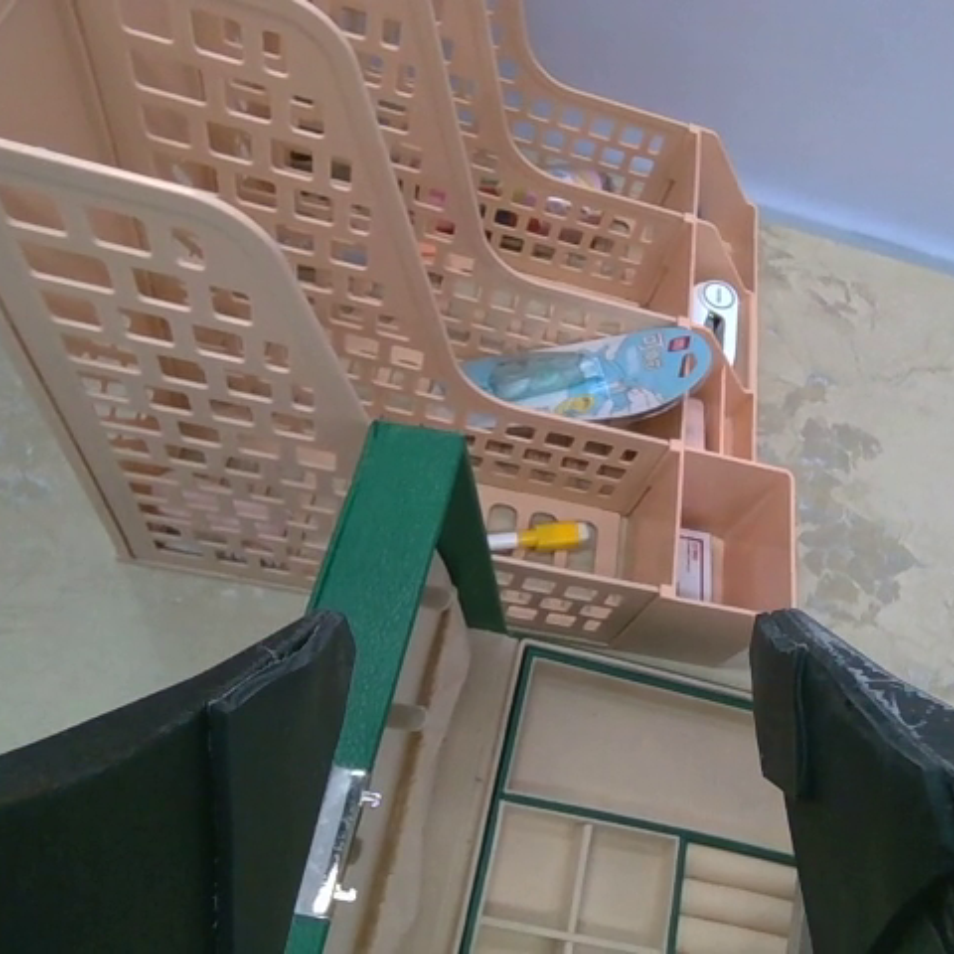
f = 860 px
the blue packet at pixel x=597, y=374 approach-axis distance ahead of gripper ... 10.6 inches
